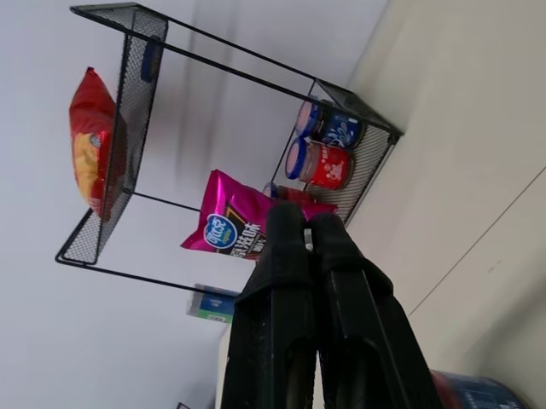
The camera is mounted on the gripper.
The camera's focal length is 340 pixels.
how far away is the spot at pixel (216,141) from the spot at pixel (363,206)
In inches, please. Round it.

12 inches

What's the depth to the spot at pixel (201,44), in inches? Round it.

20 inches

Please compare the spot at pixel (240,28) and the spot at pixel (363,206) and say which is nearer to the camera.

the spot at pixel (363,206)

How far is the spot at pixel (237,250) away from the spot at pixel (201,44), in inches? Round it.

13 inches

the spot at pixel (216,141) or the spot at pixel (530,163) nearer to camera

the spot at pixel (530,163)

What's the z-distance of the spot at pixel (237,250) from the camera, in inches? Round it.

19 inches

